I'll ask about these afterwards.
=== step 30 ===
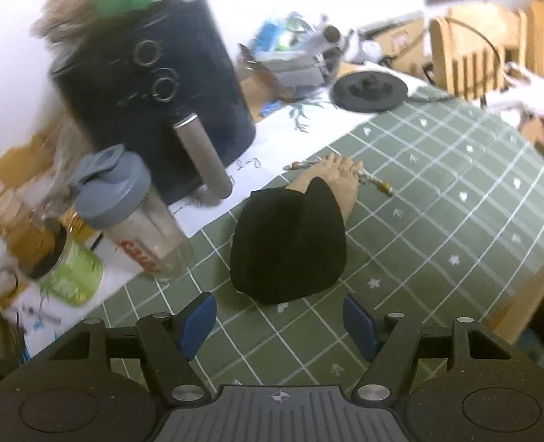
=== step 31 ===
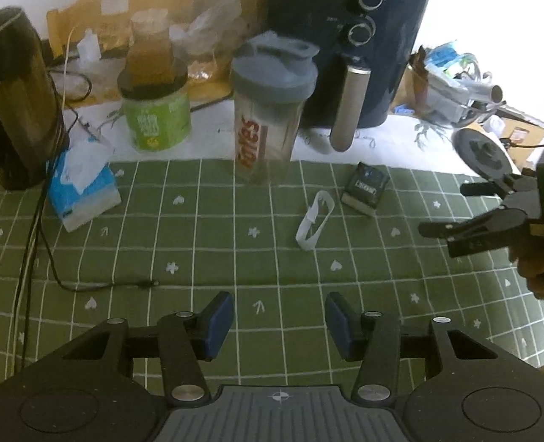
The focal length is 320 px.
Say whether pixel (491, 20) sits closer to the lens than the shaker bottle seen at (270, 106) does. no
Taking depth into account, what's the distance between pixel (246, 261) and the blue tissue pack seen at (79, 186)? 23.3 centimeters
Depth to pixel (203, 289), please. 33.5 centimeters
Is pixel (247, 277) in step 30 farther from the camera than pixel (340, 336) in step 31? yes
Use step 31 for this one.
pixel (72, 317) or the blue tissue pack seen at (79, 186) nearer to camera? pixel (72, 317)
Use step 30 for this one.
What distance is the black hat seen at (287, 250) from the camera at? 27.7 centimeters
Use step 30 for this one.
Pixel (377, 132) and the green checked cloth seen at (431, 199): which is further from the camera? pixel (377, 132)
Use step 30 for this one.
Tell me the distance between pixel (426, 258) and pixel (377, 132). 24.4 centimeters
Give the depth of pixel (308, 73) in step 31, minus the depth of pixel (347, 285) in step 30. -6.2 centimeters
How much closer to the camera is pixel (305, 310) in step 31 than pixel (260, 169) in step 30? 16.3 centimeters
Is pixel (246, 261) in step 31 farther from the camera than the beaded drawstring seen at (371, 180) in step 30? no
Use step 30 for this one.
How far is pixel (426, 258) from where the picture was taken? 34.5 centimeters
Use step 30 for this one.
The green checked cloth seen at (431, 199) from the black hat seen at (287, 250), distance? 24.0 centimeters
